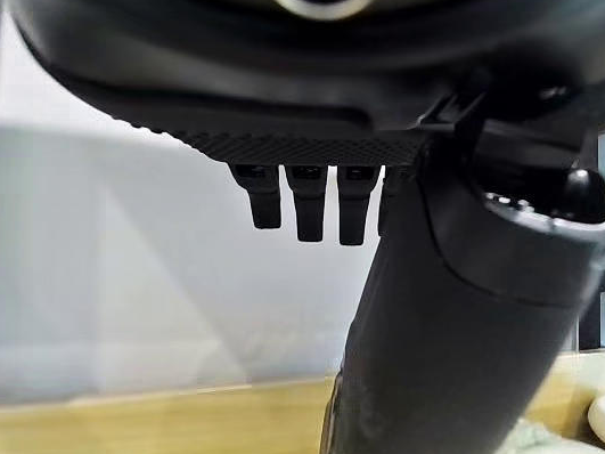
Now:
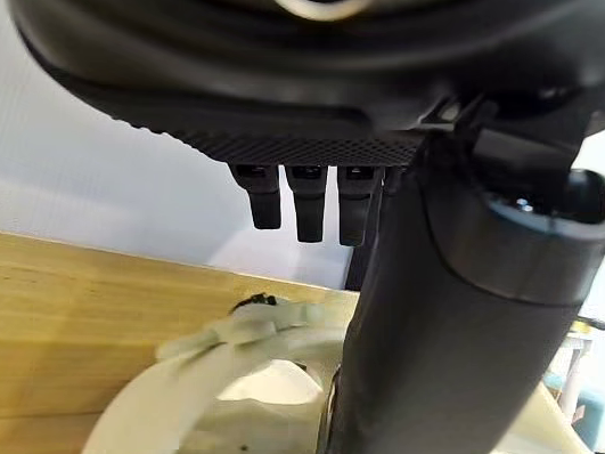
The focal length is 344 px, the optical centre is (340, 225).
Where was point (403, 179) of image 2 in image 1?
on the gripper
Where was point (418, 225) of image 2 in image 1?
on the gripper
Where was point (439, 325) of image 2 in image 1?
on the gripper
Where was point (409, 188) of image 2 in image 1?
on the gripper
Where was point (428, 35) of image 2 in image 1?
on the gripper
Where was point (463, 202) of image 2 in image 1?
on the gripper
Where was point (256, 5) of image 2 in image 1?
on the gripper
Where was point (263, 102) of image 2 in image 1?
on the gripper
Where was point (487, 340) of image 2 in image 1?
on the gripper
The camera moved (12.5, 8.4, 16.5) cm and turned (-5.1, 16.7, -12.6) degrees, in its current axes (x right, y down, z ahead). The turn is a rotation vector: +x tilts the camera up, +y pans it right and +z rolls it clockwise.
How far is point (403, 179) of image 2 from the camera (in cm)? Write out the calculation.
Same point in image 1: it moves with the camera, so can't triangulate
Depth by eye ≈ 6.7 cm
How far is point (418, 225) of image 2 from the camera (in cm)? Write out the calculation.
Same point in image 1: it moves with the camera, so can't triangulate
Depth by eye ≈ 6.3 cm
